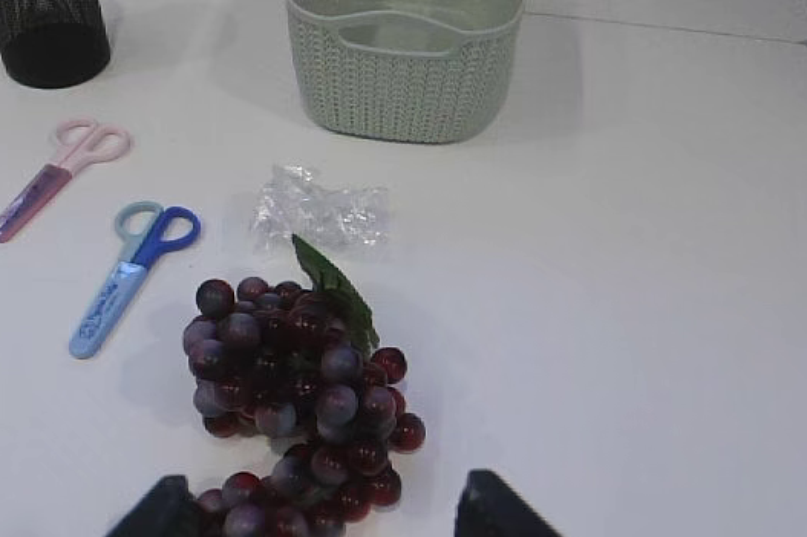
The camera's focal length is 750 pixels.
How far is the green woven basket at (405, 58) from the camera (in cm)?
49.3
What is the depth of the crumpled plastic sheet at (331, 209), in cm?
49.2
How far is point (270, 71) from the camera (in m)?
0.582
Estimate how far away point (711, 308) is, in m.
0.439
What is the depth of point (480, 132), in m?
0.537
